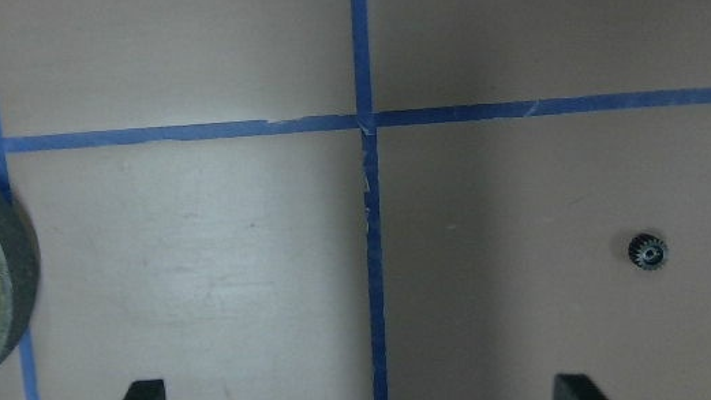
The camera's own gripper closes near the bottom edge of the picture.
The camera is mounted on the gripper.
Q1. sideways move needed to align with the small black toothed bearing gear in centimetres?
A1. right 19.7 cm

Q2. How far to go forward till I'm level with the small black toothed bearing gear in centimetres?
A2. 22.6 cm

